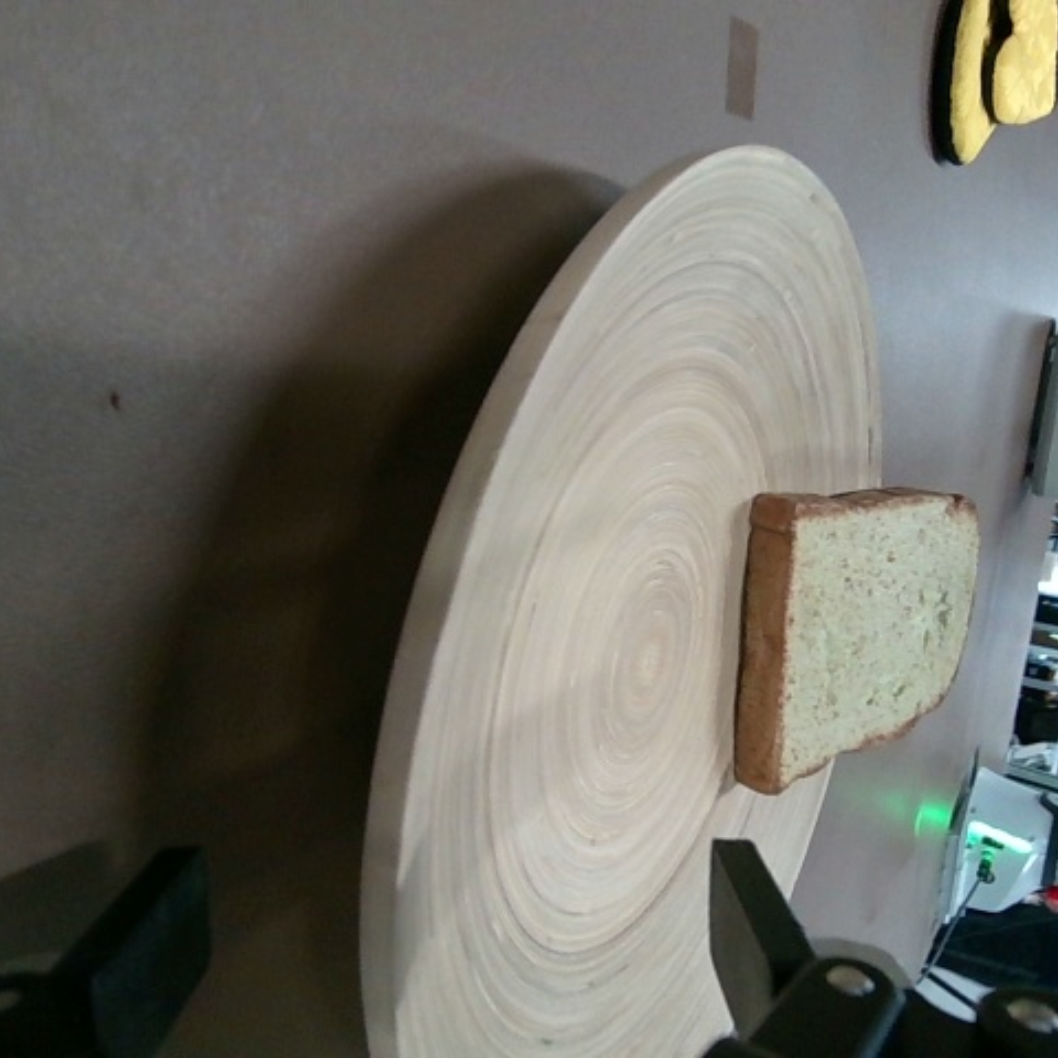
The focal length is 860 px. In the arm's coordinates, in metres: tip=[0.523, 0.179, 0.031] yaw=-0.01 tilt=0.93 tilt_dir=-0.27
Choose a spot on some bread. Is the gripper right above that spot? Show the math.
Bread: at (858, 578)
Where the gripper would land: (438, 849)
Gap right in the picture: about 0.228 m
Gap up in the picture: about -0.009 m, after correcting for the viewing angle (in raw pixels, the point is above the landing spot)
Picture right, in the arm's axes = (cos(yaw), sin(yaw)) = (cos(-0.01), sin(-0.01)) = (1.000, -0.010)
Picture up, in the arm's axes = (-sin(yaw), cos(yaw)) = (0.010, 1.000)
Move = gap right * picture right + gap up * picture up = 0.228 * (1.000, -0.010) + (-0.009) * (0.010, 1.000) = (0.228, -0.011) m
Goal = tip + move = (0.523, 0.179) + (0.228, -0.011) = (0.751, 0.168) m
Distance to move = sqrt(0.228^2 + (-0.011)^2) = 0.228 m
Lined up (within 0.02 m)? 0.228 >= 0.02, so no
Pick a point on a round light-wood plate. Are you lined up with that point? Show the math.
Round light-wood plate: at (688, 375)
Where the gripper would land: (438, 849)
Gap right in the picture: about 0.125 m
Gap up in the picture: about 0.079 m
Picture right, in the arm's axes = (cos(yaw), sin(yaw)) = (cos(-0.01), sin(-0.01)) = (1.000, -0.010)
Picture up, in the arm's axes = (-sin(yaw), cos(yaw)) = (0.010, 1.000)
Move = gap right * picture right + gap up * picture up = 0.125 * (1.000, -0.010) + 0.079 * (0.010, 1.000) = (0.126, 0.078) m
Goal = tip + move = (0.523, 0.179) + (0.126, 0.078) = (0.649, 0.257) m
Distance to move = sqrt(0.126^2 + 0.078^2) = 0.148 m
Lined up (within 0.02 m)? 0.148 >= 0.02, so no
